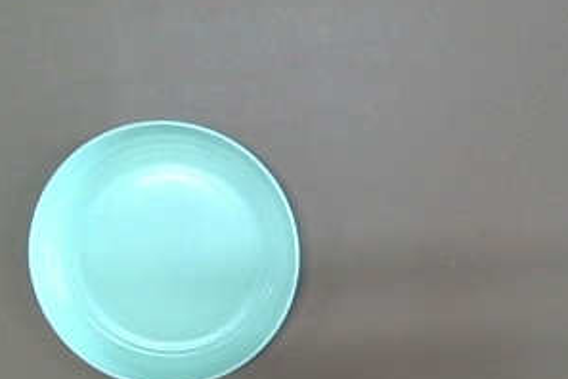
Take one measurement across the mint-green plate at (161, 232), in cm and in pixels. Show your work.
Real size ≈ 19.8 cm
Opposite edges: (29, 254), (299, 254)
Apparent size = 299 − 29 = 270 px
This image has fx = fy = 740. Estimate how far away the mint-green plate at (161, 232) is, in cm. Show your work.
Distance = focal length × real size ÷ apparent size = 740 × 19.8 ÷ 270 = 54.3 cm
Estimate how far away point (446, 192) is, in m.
0.56
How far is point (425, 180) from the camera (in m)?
0.56
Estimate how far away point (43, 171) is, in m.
0.56
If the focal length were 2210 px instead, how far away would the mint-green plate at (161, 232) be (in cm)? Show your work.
Distance = focal length × real size ÷ apparent size = 2210 × 19.8 ÷ 270 = 162.1 cm
